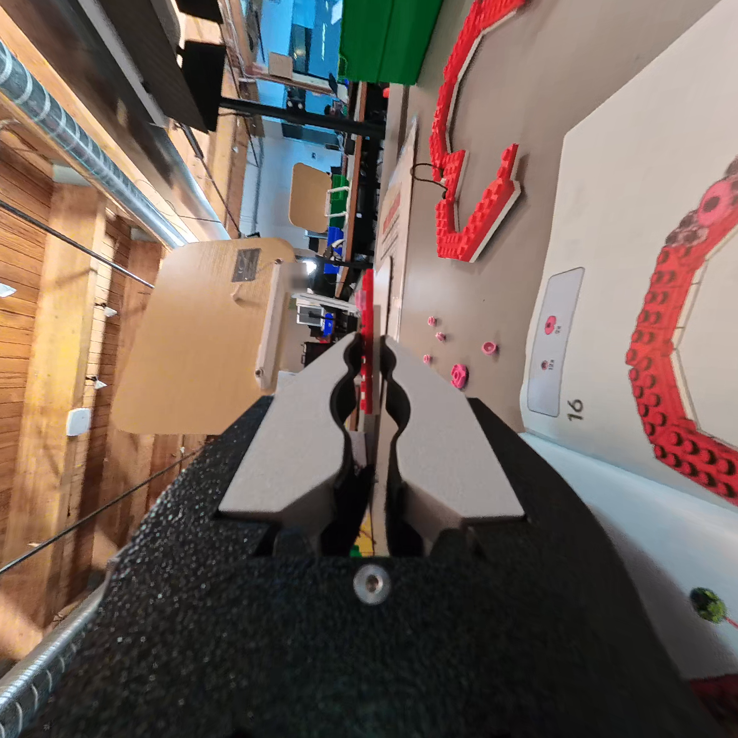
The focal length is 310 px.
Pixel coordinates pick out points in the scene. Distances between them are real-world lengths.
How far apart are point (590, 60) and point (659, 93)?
0.154 ft

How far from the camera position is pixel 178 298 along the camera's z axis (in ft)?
1.664

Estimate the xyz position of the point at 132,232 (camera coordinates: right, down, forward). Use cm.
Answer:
(-307.7, -177.5, 403.4)

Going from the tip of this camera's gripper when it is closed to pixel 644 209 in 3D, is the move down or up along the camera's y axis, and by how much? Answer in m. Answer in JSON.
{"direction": "up", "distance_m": 0.032}

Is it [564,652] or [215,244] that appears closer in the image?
[564,652]

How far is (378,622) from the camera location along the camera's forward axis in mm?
45

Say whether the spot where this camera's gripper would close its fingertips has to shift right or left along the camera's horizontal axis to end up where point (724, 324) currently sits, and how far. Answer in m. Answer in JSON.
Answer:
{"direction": "right", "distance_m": 0.079}

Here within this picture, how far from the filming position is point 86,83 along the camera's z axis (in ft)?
7.558

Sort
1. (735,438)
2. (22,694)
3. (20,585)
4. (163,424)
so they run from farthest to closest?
1. (20,585)
2. (22,694)
3. (163,424)
4. (735,438)

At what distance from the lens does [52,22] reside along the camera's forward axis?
1.907m

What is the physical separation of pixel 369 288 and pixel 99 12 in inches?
22.60

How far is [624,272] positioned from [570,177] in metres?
0.054

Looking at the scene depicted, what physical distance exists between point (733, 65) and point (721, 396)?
0.079 meters

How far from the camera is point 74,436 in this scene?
2.936 metres

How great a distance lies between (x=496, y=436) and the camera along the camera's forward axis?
8.2 centimetres

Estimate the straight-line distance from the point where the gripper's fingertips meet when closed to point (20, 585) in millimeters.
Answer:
4442

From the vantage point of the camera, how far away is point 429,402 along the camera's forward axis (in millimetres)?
94

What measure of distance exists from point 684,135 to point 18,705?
12.665 feet

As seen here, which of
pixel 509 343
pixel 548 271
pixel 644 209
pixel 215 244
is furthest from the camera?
pixel 215 244

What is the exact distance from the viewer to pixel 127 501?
4.129 metres

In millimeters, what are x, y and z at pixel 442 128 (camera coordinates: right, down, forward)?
(60, -197, 254)

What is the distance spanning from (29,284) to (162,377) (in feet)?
11.825

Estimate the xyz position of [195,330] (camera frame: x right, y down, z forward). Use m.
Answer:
(-0.269, -0.059, 0.479)

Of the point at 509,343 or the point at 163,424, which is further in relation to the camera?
the point at 163,424

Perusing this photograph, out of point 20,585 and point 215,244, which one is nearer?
point 215,244

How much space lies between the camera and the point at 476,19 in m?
0.208

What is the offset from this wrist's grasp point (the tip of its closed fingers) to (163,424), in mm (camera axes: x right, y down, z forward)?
(-282, 91, 272)
